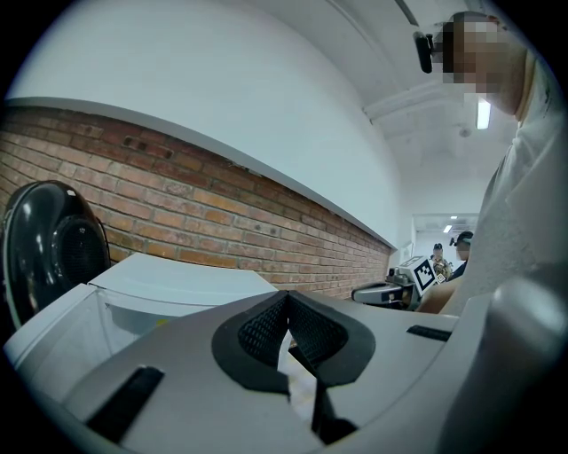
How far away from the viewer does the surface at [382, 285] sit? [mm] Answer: around 261 millimeters
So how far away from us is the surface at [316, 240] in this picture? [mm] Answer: around 835 millimeters
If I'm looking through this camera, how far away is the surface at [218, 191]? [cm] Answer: around 50.0 centimeters
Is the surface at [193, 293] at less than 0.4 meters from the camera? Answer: yes
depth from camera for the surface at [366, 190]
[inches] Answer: around 39.6 inches
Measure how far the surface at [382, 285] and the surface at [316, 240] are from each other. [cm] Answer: around 57.7 centimeters
